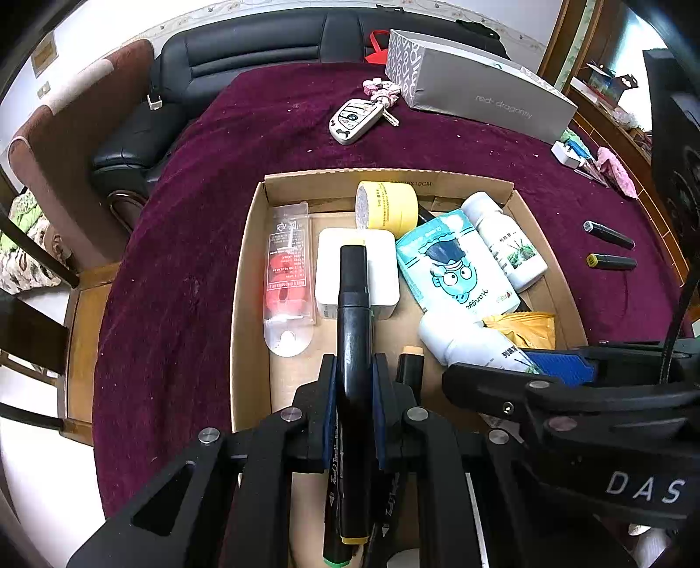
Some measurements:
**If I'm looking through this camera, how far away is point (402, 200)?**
Depth: 155 mm.

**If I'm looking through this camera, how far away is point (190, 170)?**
Depth: 199 mm.

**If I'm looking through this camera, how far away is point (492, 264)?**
Depth: 148 mm.

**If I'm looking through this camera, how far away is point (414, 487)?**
Depth: 116 mm.

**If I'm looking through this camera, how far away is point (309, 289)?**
Depth: 154 mm.

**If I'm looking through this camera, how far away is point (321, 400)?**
Depth: 87 mm.

